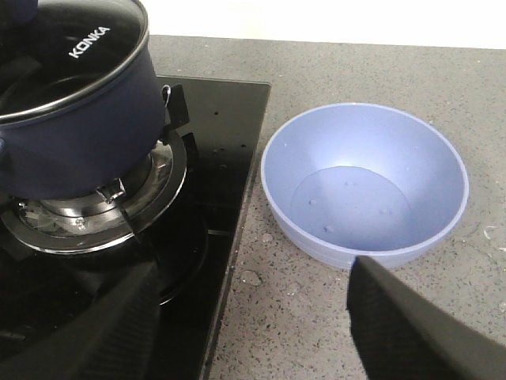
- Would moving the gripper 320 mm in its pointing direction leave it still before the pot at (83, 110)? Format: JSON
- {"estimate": false}
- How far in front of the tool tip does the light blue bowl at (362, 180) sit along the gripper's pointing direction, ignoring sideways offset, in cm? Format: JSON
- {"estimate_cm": 24.1}
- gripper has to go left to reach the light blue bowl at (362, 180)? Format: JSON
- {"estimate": false}
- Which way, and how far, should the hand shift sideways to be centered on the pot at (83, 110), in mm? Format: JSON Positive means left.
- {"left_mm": 108}
